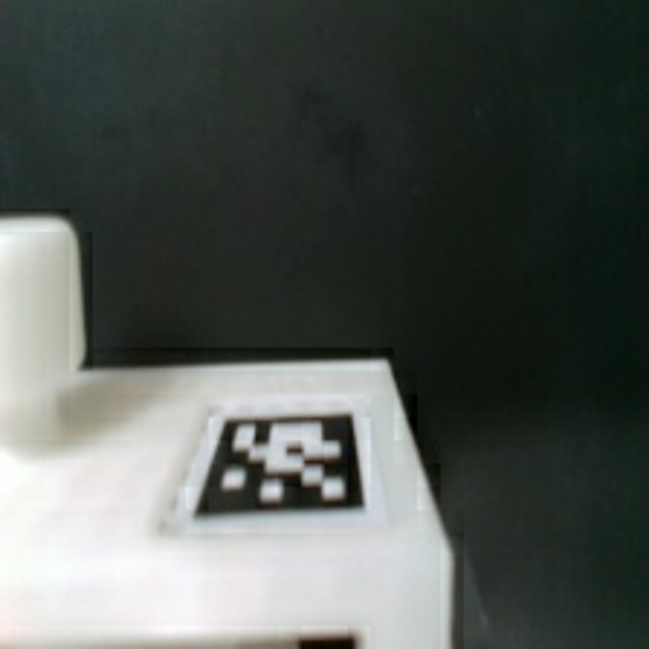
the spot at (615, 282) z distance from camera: 8.8 cm
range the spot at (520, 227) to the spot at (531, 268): 0.5 cm
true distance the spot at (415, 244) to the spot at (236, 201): 3.5 cm
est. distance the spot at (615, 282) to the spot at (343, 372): 5.3 cm
